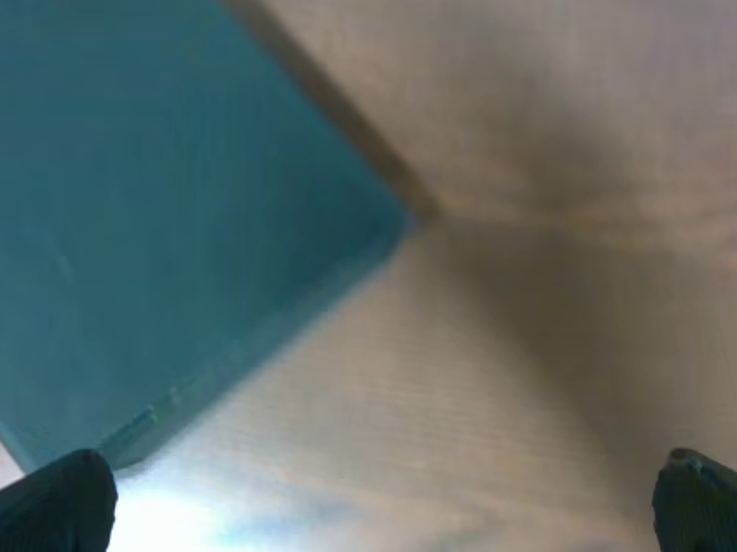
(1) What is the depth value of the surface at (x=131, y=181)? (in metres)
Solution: 0.255 m
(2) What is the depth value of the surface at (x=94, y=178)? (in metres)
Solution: 0.254 m
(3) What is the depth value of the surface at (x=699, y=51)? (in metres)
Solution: 0.408 m
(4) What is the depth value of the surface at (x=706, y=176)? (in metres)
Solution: 0.382 m
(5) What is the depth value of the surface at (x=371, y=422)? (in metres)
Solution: 0.322 m
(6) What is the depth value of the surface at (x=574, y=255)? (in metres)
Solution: 0.359 m
